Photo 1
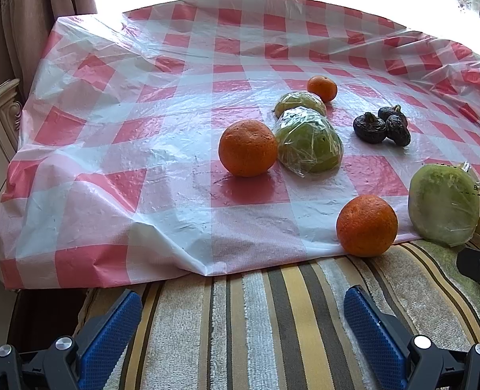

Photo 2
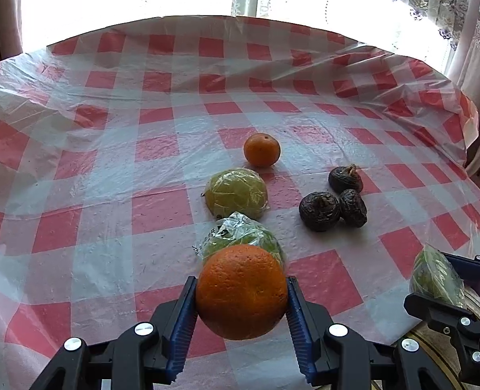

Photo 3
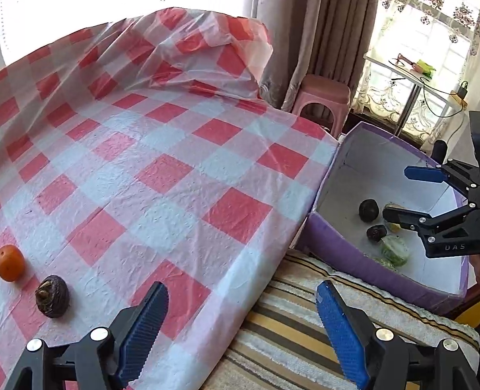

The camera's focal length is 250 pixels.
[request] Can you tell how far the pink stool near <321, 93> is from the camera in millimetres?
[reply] 1131
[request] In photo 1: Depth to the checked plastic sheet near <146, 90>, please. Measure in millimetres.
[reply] 348
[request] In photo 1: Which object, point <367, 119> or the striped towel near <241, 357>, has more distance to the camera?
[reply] point <367, 119>
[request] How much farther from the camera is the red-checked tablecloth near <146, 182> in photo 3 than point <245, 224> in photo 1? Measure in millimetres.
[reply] 125
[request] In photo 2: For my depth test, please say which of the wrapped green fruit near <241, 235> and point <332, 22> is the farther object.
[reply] point <332, 22>
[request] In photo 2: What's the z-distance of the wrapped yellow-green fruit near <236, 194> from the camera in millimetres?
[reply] 210
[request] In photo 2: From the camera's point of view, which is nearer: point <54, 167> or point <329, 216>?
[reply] point <329, 216>
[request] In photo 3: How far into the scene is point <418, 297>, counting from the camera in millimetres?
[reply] 210
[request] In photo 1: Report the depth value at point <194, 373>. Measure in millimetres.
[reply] 89
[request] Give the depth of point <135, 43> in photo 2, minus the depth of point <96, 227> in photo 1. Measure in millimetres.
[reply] 299
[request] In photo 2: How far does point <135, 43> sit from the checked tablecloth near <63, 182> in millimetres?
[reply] 366
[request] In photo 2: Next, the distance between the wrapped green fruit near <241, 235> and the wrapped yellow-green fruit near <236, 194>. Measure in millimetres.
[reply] 57
